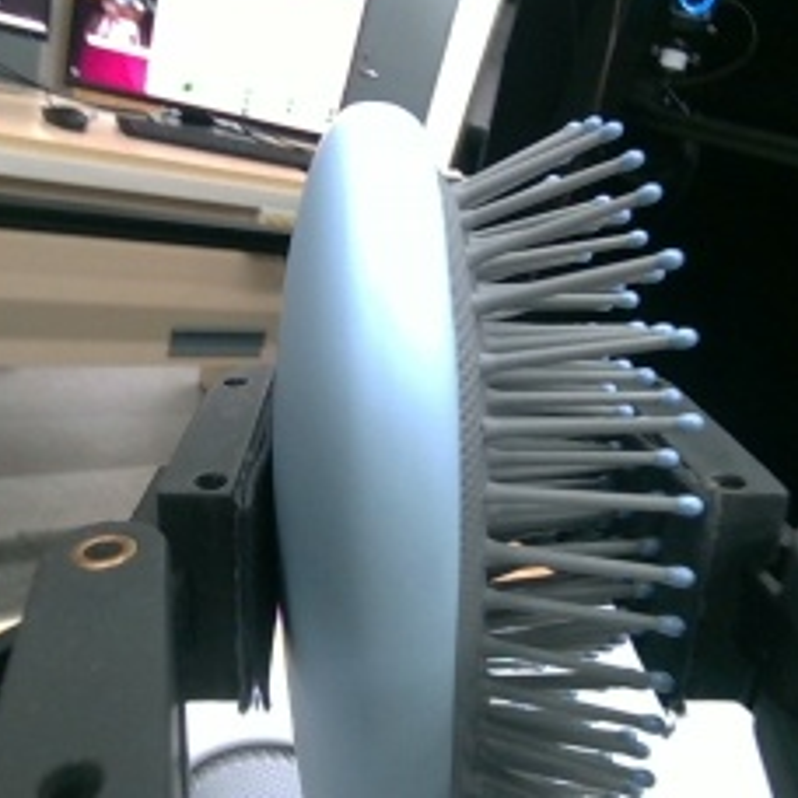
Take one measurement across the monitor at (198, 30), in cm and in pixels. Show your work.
Real span: about 59.8 cm
Opposite edges: (74, 11), (351, 55)
Apparent span = sqrt((351 - 74)^2 + (55 - 11)^2) = 280 px
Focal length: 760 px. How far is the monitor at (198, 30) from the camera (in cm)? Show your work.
Distance = focal length * real span / apparent span = 760 * 59.8 / 280 = 162.3 cm
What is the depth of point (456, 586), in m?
0.068
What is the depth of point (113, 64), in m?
1.535
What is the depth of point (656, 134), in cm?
139.3
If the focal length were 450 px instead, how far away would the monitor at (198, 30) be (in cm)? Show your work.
Distance = focal length * real span / apparent span = 450 * 59.8 / 280 = 96.1 cm
